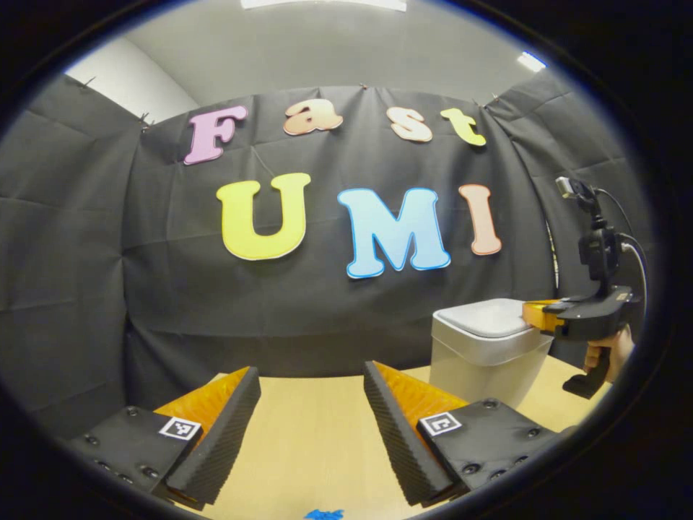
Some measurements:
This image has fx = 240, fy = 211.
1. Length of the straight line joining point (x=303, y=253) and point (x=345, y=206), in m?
About 0.225 m.
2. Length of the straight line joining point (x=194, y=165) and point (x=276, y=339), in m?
About 0.844 m.
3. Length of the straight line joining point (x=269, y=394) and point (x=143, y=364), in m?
About 0.646 m.
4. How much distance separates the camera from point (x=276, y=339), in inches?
About 27.9 in.
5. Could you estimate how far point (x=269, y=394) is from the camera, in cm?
About 58.0 cm.
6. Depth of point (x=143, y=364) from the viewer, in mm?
About 614 mm.
